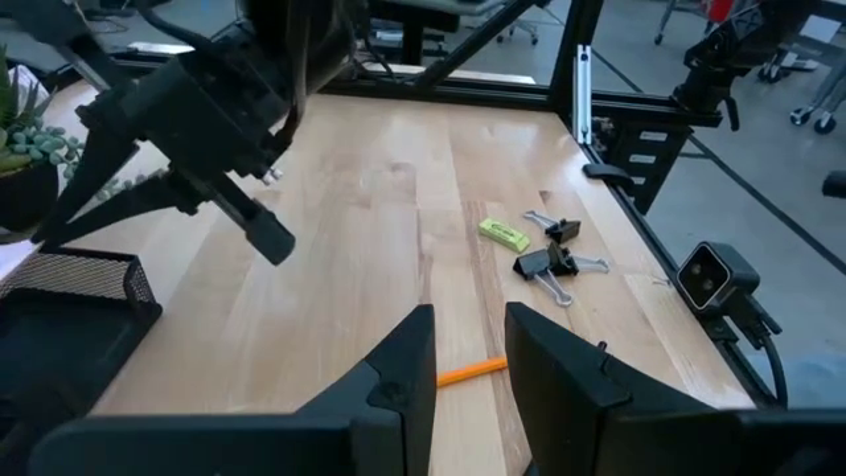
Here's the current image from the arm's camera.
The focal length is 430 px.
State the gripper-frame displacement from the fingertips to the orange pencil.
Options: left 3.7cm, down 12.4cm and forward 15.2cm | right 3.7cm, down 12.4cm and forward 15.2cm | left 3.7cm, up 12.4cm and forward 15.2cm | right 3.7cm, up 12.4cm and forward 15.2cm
right 3.7cm, down 12.4cm and forward 15.2cm

